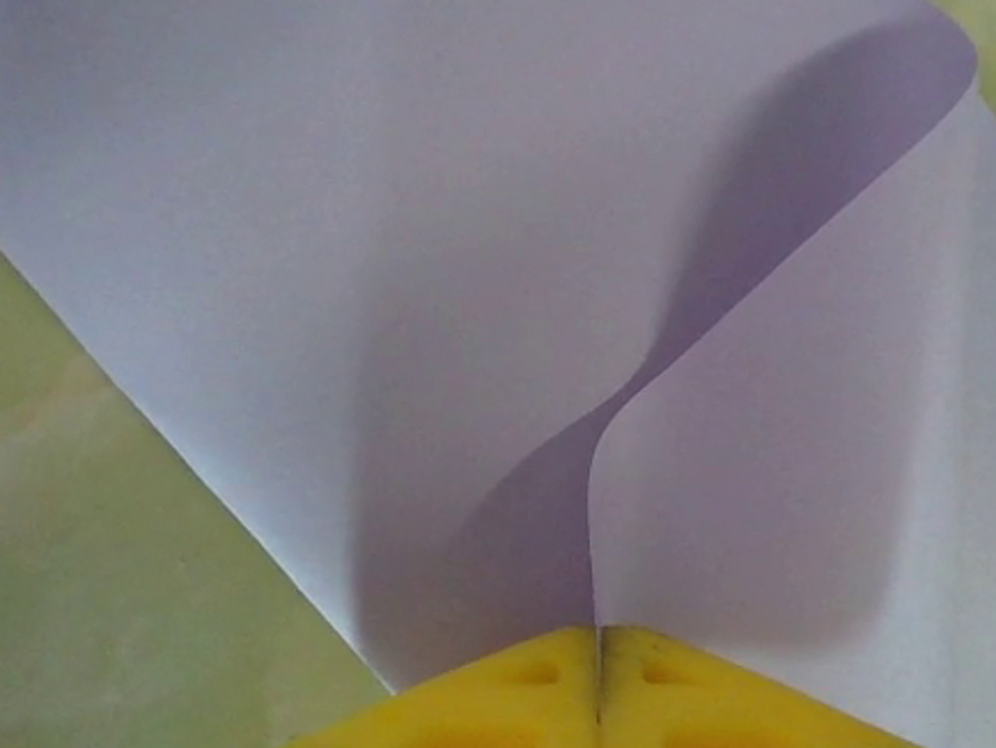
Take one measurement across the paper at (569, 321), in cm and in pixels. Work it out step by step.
True size ≈ 10.1 cm
Edges: (286, 567), (930, 8)
Apparent size = √((930 - 286)² + (567 - 8)²) = 853 px
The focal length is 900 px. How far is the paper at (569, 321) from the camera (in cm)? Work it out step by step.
Depth = focal length · true size / apparent size = 900 · 10.1 / 853 = 10.7 cm
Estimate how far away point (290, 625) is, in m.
0.09
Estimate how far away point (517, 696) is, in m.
0.07
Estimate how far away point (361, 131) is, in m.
0.09
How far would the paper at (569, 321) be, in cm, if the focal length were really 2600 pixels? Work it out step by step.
Depth = focal length · true size / apparent size = 2600 · 10.1 / 853 = 30.8 cm
